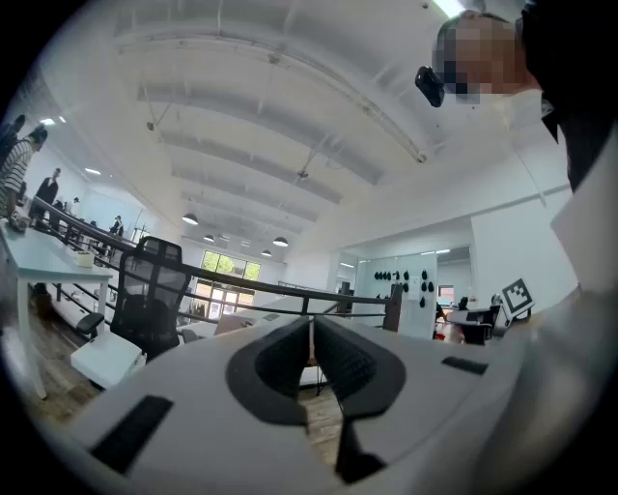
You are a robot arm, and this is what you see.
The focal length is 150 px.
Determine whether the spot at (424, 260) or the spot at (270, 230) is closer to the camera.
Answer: spot at (424, 260)
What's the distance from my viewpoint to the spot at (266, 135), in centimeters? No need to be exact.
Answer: 258
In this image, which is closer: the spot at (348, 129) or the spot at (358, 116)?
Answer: spot at (358, 116)
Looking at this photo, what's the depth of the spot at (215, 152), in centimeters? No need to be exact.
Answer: 296
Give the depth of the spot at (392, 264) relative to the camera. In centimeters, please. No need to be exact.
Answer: 430
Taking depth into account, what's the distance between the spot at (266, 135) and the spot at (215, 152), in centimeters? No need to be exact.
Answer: 155
